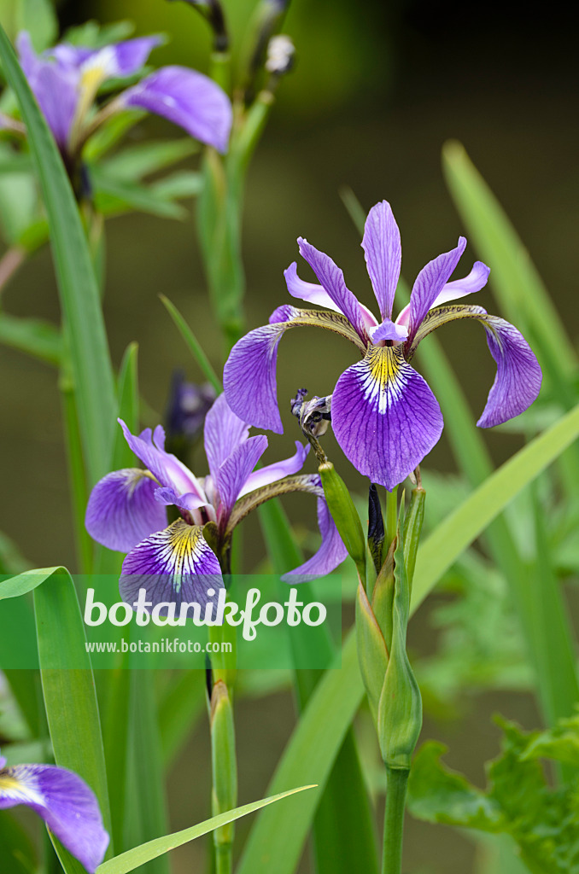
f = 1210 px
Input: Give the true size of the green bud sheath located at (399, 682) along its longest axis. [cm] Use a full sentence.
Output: The physical length of the green bud sheath located at (399, 682) comes to roughly 6.0 centimetres.
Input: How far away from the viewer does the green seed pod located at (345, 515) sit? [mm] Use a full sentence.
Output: The estimated depth of the green seed pod located at (345, 515) from the camera is 301 millimetres.
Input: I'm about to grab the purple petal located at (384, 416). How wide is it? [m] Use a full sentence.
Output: The real width of the purple petal located at (384, 416) is roughly 0.025 metres.
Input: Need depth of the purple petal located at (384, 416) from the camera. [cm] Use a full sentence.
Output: Relative to the camera, the purple petal located at (384, 416) sits at a depth of 28.7 centimetres.
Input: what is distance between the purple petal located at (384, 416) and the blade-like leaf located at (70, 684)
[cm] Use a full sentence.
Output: The vector from the purple petal located at (384, 416) to the blade-like leaf located at (70, 684) has a length of 10.9 centimetres.
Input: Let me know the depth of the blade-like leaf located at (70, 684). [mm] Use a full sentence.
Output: From the viewpoint of this photo, the blade-like leaf located at (70, 684) is 315 millimetres away.
